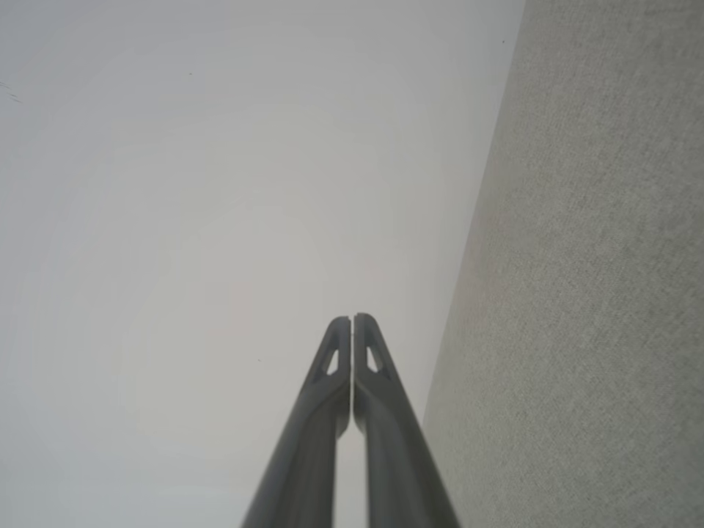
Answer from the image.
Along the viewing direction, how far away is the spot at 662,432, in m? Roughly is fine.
0.15
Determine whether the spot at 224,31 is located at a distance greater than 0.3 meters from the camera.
yep
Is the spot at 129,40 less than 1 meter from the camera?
yep
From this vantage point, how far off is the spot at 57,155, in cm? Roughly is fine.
44
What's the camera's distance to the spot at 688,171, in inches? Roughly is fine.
6
